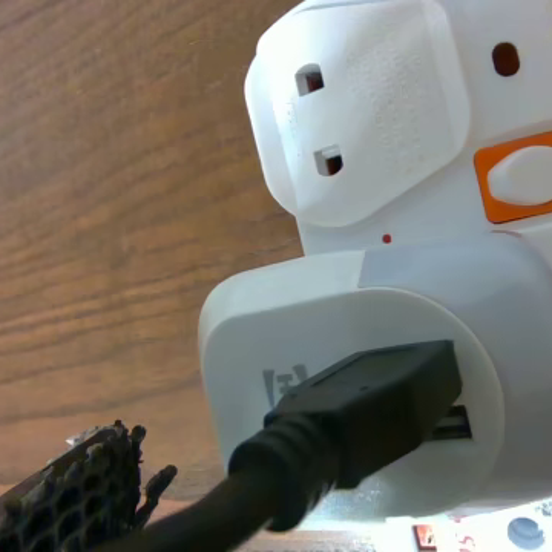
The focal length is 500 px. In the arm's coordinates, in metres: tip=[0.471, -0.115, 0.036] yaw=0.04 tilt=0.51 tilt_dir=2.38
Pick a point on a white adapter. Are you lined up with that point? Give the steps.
White adapter: pixel (310, 308)
Going straight down, the gripper lands at: (408, 383)
Offset right in the image ~ -0.001 m
Offset up in the image ~ 0.029 m
Image right, in the arm's axes = (cos(yaw), sin(yaw)) = (cos(0.04), sin(0.04)) = (0.999, 0.040)
Image up, in the arm's axes = (-sin(yaw), cos(yaw)) = (-0.040, 0.999)
Move = offset right * image right + offset up * image up = -0.001 * (0.999, 0.040) + 0.029 * (-0.040, 0.999) = (-0.002, 0.029) m
Goal = tip + move = (0.471, -0.115) + (-0.002, 0.029) = (0.469, -0.086) m
Length of the move = sqrt((-0.002)**2 + 0.029**2) = 0.029 m
Lined up (within 0.02 m)? 0.029 >= 0.02, so no
